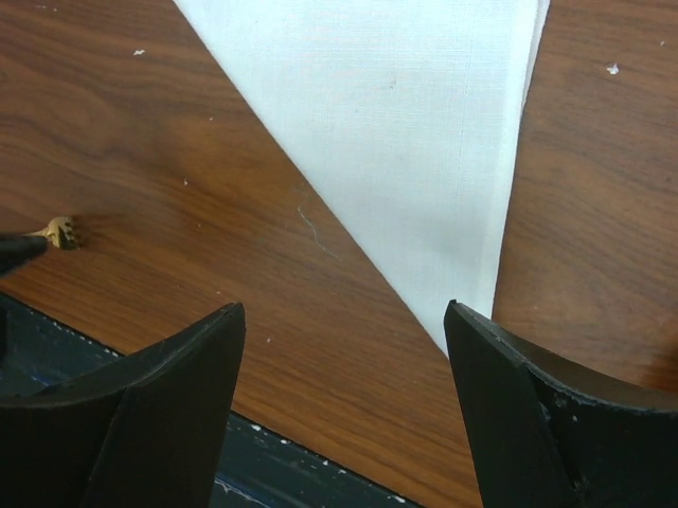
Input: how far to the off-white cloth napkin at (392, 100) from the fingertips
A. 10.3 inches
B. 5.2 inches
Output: B.
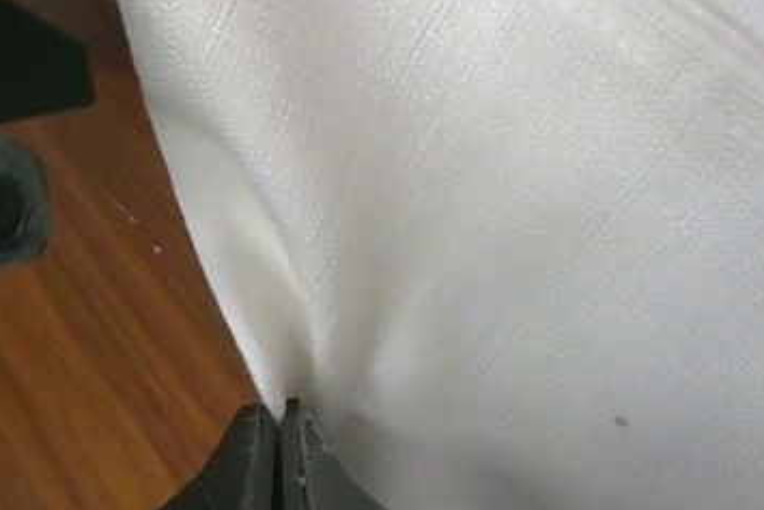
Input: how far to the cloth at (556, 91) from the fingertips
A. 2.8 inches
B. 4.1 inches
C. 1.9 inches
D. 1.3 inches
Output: A.
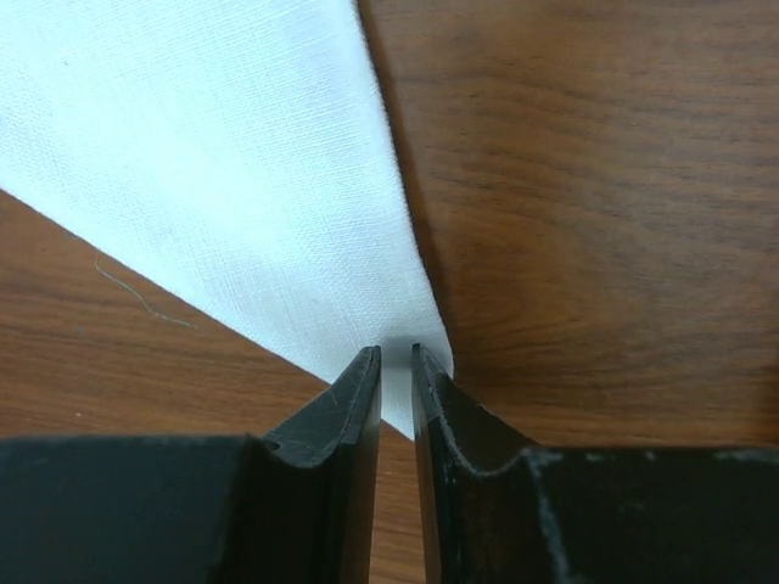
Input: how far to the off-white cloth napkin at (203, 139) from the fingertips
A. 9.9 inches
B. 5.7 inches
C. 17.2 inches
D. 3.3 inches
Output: D.
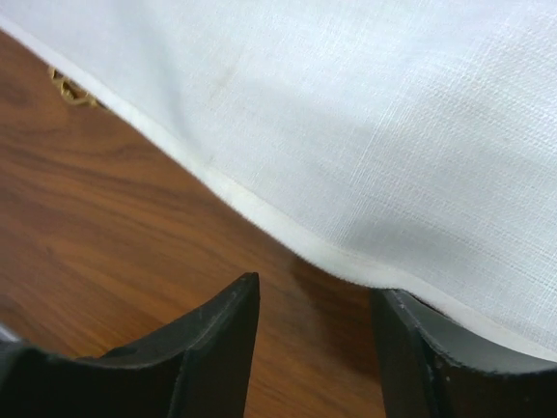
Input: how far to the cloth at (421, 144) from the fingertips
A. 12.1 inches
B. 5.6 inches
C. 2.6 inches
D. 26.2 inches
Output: C.
